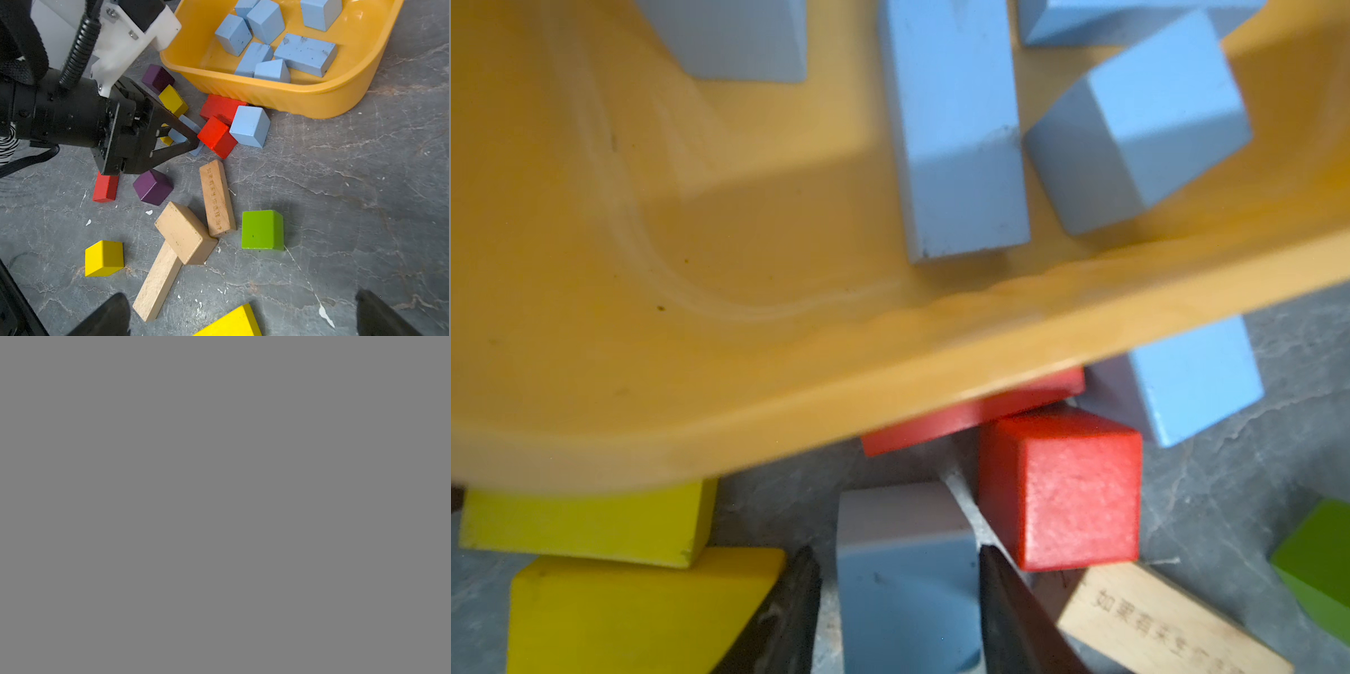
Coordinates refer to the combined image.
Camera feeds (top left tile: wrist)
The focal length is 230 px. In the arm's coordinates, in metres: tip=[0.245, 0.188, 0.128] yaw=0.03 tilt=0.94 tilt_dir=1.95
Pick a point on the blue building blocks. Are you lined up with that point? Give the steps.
Blue building blocks: at (266, 21)
Where the gripper would land if it went straight down: (303, 289)
Error right in the picture ≈ -0.009 m
Error up in the picture ≈ 0.258 m
Picture right, in the arm's axes = (cos(yaw), sin(yaw)) = (cos(0.03), sin(0.03)) = (1.000, 0.030)
Picture up, in the arm's axes = (-sin(yaw), cos(yaw)) = (-0.030, 1.000)
Move = error right * picture right + error up * picture up = -0.009 * (1.000, 0.030) + 0.258 * (-0.030, 1.000) = (-0.017, 0.258) m
New position = tip + move = (0.245, 0.188) + (-0.017, 0.258) = (0.228, 0.446) m
Distance to move = sqrt((-0.017)^2 + 0.258^2) = 0.259 m
Lined up (within 0.02 m)? 0.259 >= 0.02, so no
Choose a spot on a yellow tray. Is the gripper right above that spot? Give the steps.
Yellow tray: at (331, 100)
Where the gripper would land if it went straight down: (303, 289)
Error right in the picture ≈ 0.044 m
Error up in the picture ≈ 0.132 m
Picture right, in the arm's axes = (cos(yaw), sin(yaw)) = (cos(0.03), sin(0.03)) = (1.000, 0.030)
Picture up, in the arm's axes = (-sin(yaw), cos(yaw)) = (-0.030, 1.000)
Move = error right * picture right + error up * picture up = 0.044 * (1.000, 0.030) + 0.132 * (-0.030, 1.000) = (0.040, 0.133) m
New position = tip + move = (0.245, 0.188) + (0.040, 0.133) = (0.285, 0.321) m
Distance to move = sqrt(0.040^2 + 0.133^2) = 0.139 m
Lined up (within 0.02 m)? 0.139 >= 0.02, so no
